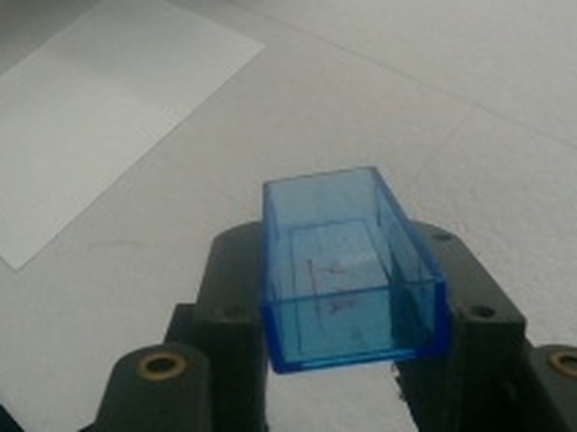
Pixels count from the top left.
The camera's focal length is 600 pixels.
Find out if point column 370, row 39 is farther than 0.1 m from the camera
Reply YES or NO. YES
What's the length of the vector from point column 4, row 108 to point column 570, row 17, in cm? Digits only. 26.2
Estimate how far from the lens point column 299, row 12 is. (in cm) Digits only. 29.3
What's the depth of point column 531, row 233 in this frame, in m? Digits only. 0.204
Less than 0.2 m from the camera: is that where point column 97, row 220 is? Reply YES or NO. NO
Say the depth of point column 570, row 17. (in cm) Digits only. 26.3
